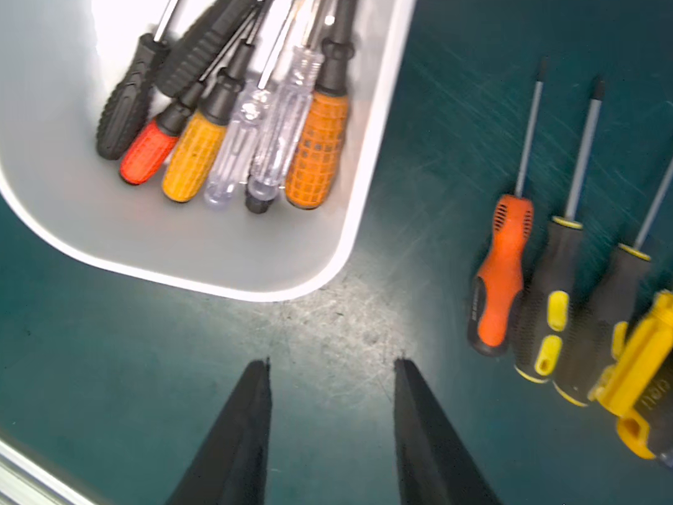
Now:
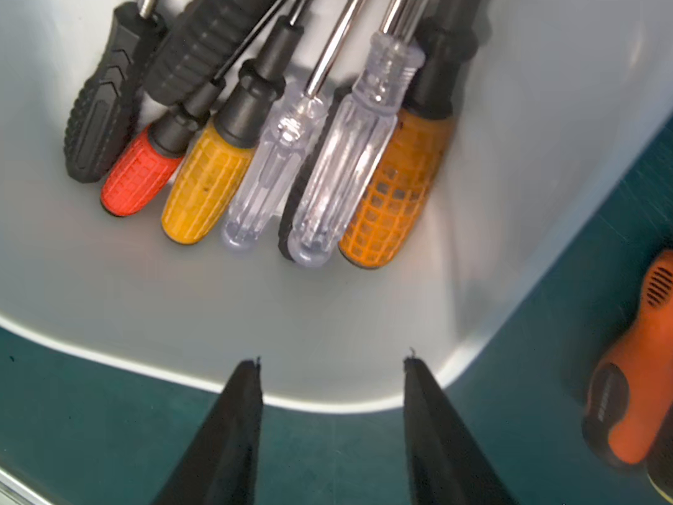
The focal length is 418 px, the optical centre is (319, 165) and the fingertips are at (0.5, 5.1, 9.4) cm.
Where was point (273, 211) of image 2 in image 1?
[239, 178]
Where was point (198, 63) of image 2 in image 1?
[191, 67]
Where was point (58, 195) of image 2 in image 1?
[89, 172]
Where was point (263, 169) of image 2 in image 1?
[233, 140]
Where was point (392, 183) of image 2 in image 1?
[313, 140]
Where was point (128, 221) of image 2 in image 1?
[139, 188]
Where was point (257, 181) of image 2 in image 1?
[229, 150]
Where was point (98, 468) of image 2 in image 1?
[97, 432]
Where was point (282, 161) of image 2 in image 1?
[245, 133]
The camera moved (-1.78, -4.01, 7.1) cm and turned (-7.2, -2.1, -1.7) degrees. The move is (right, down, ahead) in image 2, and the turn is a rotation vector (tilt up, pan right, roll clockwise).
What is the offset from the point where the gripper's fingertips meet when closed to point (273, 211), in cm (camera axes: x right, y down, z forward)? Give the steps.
Same point in image 1: (239, 178)
Lens distortion: small
Corrected for the turn = (239, 178) rotated by (7.2, 2.1, 1.7) degrees = (255, 123)
Parallax in y = 123 - 211 = -88 px
Pixels from centre = 123 - 165 = -42 px
Depth = (focal length * move down - pixels from centre * move ahead) / parallax = (418 * (-4.01) - (-42) * 7.1) / (-88) = (-1676.18 - (-298.2)) / (-88) = -1377.98 / (-88) = 15.7 cm
Right of the camera = (x - centre x) * depth / focal length = (273 - 319) * 15.7 / 418 = -1.7 cm
Down from the camera = (y - centre y) * depth / focal length = (211 - 165) * 15.7 / 418 = 1.7 cm
From the fingertips = (right, down, depth) - fingertips = (-1.7, 1.7, 15.7) - (0.5, 5.1, 9.4) = (-2.2, -3.4, 6.3) cm
Would closing now pinch that exact spot? no
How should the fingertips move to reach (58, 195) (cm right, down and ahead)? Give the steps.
Same point in image 1: (89, 172)
Lens distortion: small
Corrected for the turn = (89, 172) rotated by (7.2, 2.1, 1.7) degrees = (108, 113)
Parallax in y = 113 - 195 = -82 px
Pixels from centre = 113 - 165 = -52 px
Depth = (focal length * move down - pixels from centre * move ahead) / parallax = (418 * (-4.01) - (-52) * 7.1) / (-82) = (-1676.18 - (-369.2)) / (-82) = -1306.98 / (-82) = 15.9 cm
Right of the camera = (x - centre x) * depth / focal length = (58 - 319) * 15.9 / 418 = -9.9 cm
Down from the camera = (y - centre y) * depth / focal length = (195 - 165) * 15.9 / 418 = 1.1 cm
From the fingertips = (right, down, depth) - fingertips = (-9.9, 1.1, 15.9) - (0.5, 5.1, 9.4) = (-10.4, -4.0, 6.5) cm
Would closing now pinch that exact spot? no
